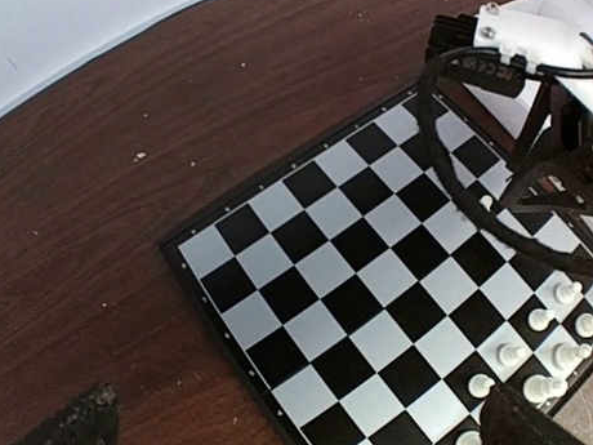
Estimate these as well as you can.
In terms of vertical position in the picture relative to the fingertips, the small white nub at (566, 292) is further up.
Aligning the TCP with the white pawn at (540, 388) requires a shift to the right.
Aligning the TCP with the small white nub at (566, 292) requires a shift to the right.
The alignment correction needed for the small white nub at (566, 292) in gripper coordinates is 19.2 centimetres right and 9.0 centimetres down.
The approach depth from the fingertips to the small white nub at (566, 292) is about 15.0 centimetres.
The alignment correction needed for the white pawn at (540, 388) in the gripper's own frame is 16.5 centimetres right and 13.7 centimetres down.
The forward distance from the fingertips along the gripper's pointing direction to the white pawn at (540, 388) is 10.4 centimetres.
